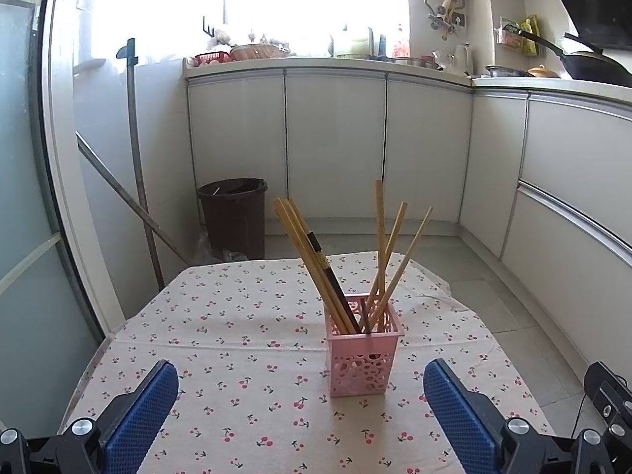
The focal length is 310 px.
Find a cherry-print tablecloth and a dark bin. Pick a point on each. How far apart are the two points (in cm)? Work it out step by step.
Cherry-print tablecloth: pixel (252, 451), depth ≈ 28.0 cm
Dark bin: pixel (233, 217), depth ≈ 100.7 cm
Gap in the image plane ≈ 43.4 cm
Depth gap = 100.7 - 28.0 = 72.7 cm
Straight-line distance = √(gap in the image plane² + depth gap²) = √(43.4² + 72.7²) = 84.7 cm
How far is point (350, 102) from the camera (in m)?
1.045
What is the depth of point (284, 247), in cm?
128.2
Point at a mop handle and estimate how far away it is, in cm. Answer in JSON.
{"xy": [137, 165], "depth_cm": 59.1}
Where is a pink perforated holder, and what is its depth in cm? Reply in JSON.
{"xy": [362, 352], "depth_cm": 30.2}
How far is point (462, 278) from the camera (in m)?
1.056
